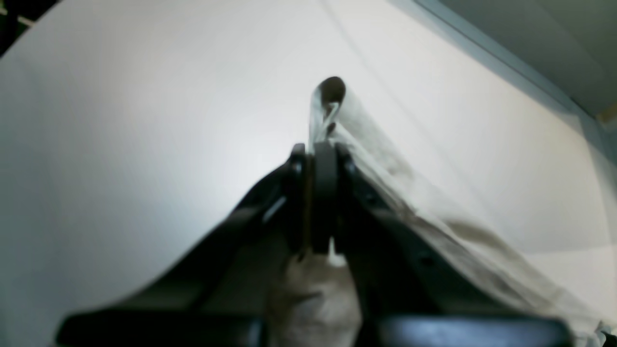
How far away from the viewer does the white table @ (120, 120) sit? (in cm) Roughly is fine. Say it as you would aloud.
Twenty-three centimetres.
Check whether the distance from the camera to point (504, 128) is below 19 centimetres.
No.
What's the depth to point (148, 181)? (in cm) Roughly is fine. Say it as you would aloud.
Twenty-two centimetres.
How far is point (481, 109) from me, looking through this camera? (in cm) Roughly is fine. Say it as you would aloud.
Forty-six centimetres.
